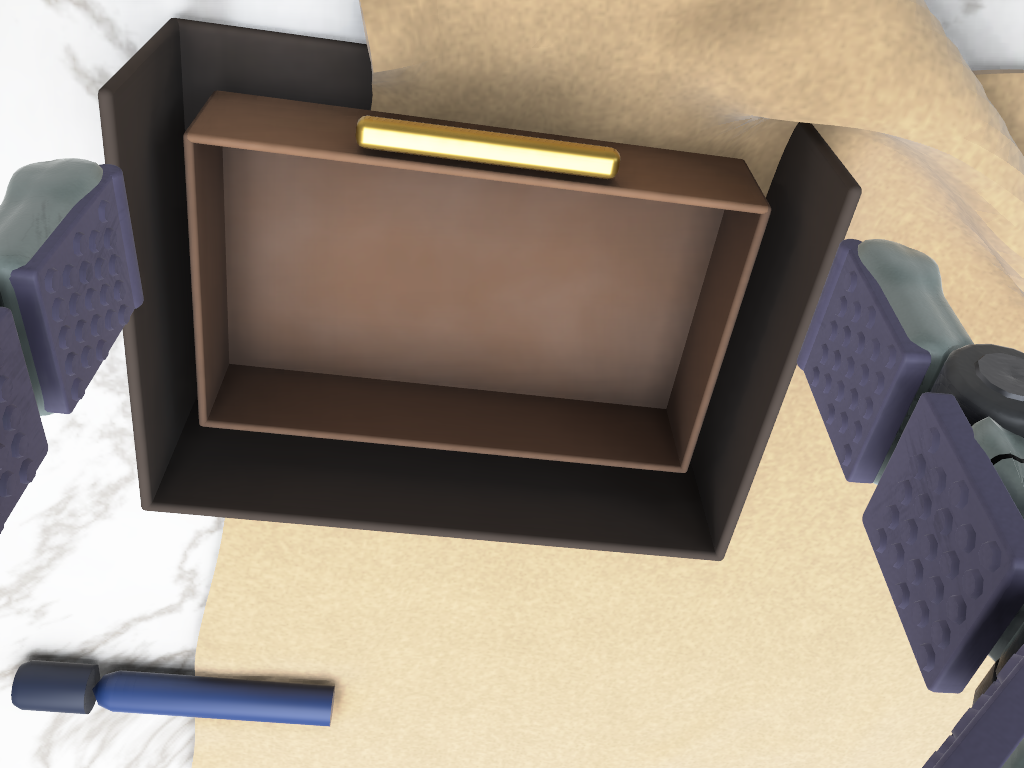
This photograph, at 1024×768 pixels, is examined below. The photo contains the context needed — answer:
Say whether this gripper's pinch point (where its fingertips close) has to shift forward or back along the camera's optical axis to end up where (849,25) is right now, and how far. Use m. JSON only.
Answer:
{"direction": "forward", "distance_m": 0.141}

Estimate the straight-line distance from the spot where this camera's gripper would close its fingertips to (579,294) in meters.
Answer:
0.22

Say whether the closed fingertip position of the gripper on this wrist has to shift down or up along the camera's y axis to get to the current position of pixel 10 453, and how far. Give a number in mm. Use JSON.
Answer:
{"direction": "down", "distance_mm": 23}

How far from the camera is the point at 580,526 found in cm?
35.6

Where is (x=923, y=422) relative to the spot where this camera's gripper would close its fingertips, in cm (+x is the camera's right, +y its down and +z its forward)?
(5.1, 2.0, -2.9)

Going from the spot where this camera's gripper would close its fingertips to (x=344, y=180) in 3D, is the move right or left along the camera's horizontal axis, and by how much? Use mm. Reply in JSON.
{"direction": "left", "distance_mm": 53}

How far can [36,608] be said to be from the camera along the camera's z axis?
0.47 metres

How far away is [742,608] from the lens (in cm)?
47.1

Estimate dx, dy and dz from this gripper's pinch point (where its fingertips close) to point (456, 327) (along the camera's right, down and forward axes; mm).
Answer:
(-17, -6, 227)

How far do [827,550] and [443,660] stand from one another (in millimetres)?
197

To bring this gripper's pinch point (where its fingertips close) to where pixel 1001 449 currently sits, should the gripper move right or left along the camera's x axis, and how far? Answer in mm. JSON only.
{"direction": "right", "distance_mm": 57}

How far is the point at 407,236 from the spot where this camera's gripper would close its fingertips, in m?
0.21

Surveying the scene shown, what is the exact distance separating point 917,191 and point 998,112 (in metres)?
0.04

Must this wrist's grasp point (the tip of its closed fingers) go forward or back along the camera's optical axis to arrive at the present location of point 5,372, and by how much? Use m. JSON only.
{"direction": "back", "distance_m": 0.033}

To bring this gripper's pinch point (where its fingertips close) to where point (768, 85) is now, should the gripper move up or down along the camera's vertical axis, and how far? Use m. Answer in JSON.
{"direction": "up", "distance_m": 0.076}

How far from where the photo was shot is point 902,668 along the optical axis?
1.642 ft

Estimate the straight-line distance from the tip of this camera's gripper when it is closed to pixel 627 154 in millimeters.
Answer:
195

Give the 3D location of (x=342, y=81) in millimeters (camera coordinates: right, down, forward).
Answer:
(-56, -100, 318)

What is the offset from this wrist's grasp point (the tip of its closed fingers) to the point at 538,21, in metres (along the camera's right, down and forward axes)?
(0.013, -0.099, 0.165)

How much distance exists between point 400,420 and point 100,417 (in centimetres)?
13.6
